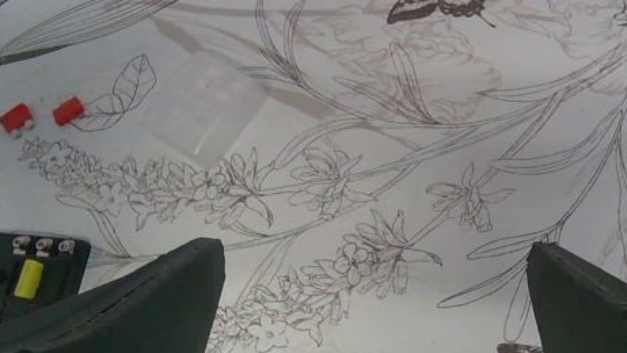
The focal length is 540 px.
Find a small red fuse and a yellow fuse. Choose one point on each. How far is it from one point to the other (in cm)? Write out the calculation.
Small red fuse: at (15, 121), depth ~ 34.6 cm
Yellow fuse: at (30, 274), depth ~ 27.7 cm
Gap across the image ~ 10.6 cm
Depth gap = 34.6 - 27.7 = 6.9 cm
Total distance = sqrt(gap across the image**2 + depth gap**2) = sqrt(10.6**2 + 6.9**2) = 12.6 cm
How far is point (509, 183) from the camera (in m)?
0.288
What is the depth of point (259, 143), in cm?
31.8
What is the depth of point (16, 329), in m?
0.083
